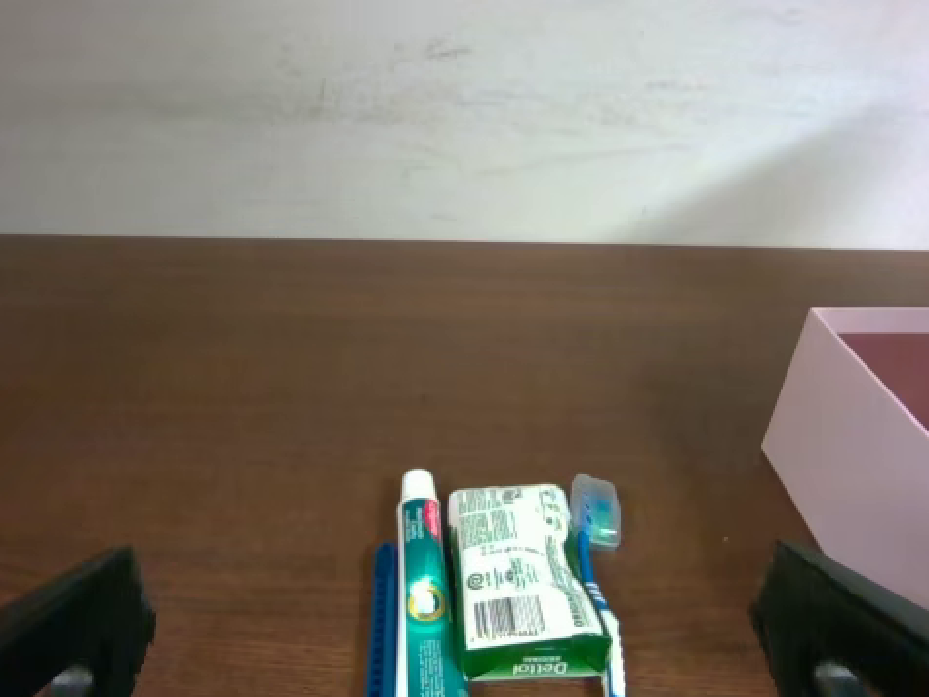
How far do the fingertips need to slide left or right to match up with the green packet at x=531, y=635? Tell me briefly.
28mm right or so.

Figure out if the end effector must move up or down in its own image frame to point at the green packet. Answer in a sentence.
Camera frame says down.

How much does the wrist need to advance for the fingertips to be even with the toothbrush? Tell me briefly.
Close to 186mm.

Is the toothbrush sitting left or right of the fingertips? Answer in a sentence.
The answer is right.

